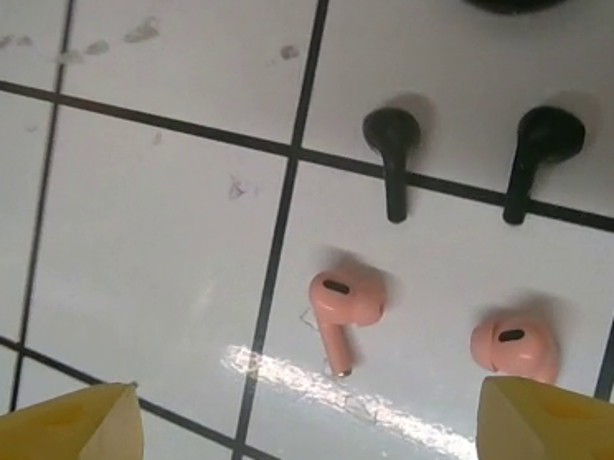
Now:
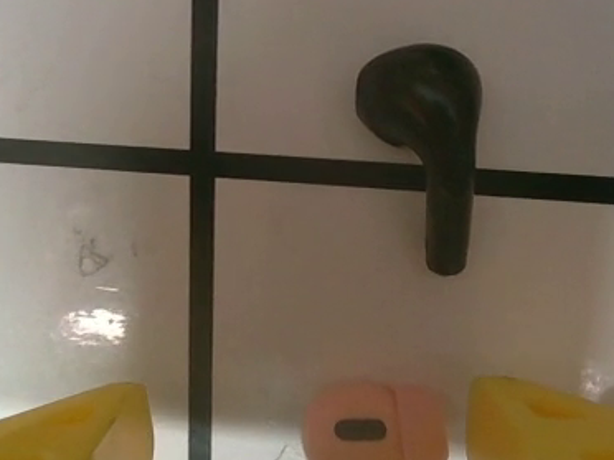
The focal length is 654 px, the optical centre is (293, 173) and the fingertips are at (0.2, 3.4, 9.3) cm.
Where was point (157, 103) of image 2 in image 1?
[280, 121]
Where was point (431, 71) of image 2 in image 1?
[395, 121]
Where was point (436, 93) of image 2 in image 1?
[394, 133]
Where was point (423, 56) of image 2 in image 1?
[393, 114]
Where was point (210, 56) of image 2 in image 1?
[306, 103]
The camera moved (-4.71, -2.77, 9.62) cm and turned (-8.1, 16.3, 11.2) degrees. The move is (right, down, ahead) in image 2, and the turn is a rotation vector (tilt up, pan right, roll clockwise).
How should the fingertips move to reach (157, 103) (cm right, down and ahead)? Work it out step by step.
In image 1: (280, 121)
Lens distortion: small
Without the rotation = (280, 121) rotated by (8.1, -16.3, -11.2) degrees = (66, 44)
Disparity in x = 66 − 157 = -91 px
Pixels from centre = 66 − 293 = -227 px
Depth = (focal length × move right − pixels from centre × move ahead) / disparity = (654 × (-4.71) − (-227) × 9.62) / (-91) = (-3080.34 − (-2183.74)) / (-91) = -896.6 / (-91) = 9.9 cm
Right of the camera = (x − centre x) × depth / focal length = (157 − 293) × 9.9 / 654 = -2.1 cm
Down from the camera = (y − centre y) × depth / focal length = (103 − 173) × 9.9 / 654 = -1.1 cm
From the fingertips = (right, down, depth) − fingertips = (-2.1, -1.1, 9.9) − (0.2, 3.4, 9.3) = (-2.3, -4.5, 0.6) cm
Is that point where the fingertips would close? no
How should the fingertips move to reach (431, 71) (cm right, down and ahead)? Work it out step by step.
In image 1: (395, 121)
Lens distortion: small
Without the rotation = (395, 121) rotated by (8.1, -16.3, -11.2) degrees = (187, 25)
Disparity in x = 187 − 431 = -244 px
Pixels from centre = 187 − 293 = -106 px
Depth = (focal length × move right − pixels from centre × move ahead) / disparity = (654 × (-4.71) − (-106) × 9.62) / (-244) = (-3080.34 − (-1019.72)) / (-244) = -2060.62 / (-244) = 8.4 cm
Right of the camera = (x − centre x) × depth / focal length = (431 − 293) × 8.4 / 654 = 1.8 cm
Down from the camera = (y − centre y) × depth / focal length = (71 − 173) × 8.4 / 654 = -1.3 cm
From the fingertips = (right, down, depth) − fingertips = (1.8, -1.3, 8.4) − (0.2, 3.4, 9.3) = (1.6, -4.7, -0.9) cm
Is that point where the fingertips would close? no
